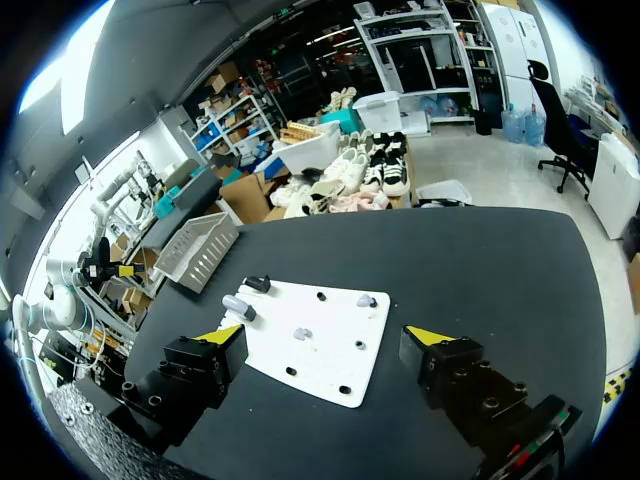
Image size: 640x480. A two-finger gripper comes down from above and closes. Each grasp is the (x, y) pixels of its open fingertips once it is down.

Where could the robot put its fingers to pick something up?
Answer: [[295, 341], [318, 334]]

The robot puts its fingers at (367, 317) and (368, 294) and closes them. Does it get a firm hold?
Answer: Yes

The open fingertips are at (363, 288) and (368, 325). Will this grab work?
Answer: Yes

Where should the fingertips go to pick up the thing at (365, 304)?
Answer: [[367, 290], [370, 321]]

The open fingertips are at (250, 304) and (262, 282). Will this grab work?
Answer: No

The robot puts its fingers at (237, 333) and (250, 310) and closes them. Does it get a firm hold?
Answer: No

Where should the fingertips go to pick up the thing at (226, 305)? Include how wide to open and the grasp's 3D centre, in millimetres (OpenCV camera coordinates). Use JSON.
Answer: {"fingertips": [[237, 322], [249, 300]], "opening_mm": 47, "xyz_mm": [-142, 106, 343]}

